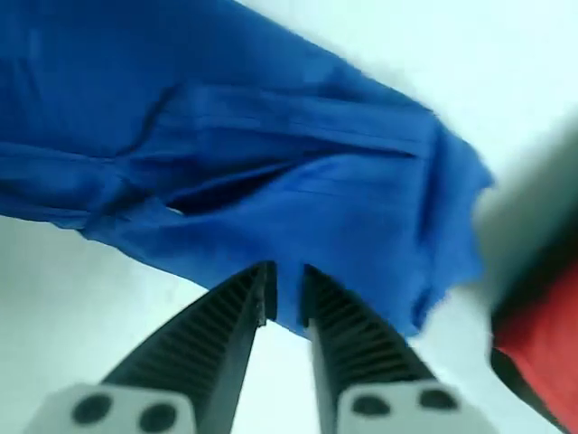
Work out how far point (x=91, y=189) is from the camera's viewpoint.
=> Roughly 7.0 in from the viewpoint.
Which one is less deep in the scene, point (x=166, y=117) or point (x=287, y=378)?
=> Point (x=166, y=117) is closest.
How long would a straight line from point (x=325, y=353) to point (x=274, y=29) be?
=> approx 5.0 in
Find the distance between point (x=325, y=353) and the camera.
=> About 3.6 in.
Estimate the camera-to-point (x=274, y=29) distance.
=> Somewhere near 6.4 in.
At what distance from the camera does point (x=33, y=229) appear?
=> Maybe 7.2 in.
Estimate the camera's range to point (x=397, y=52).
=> 6.7 in or so.
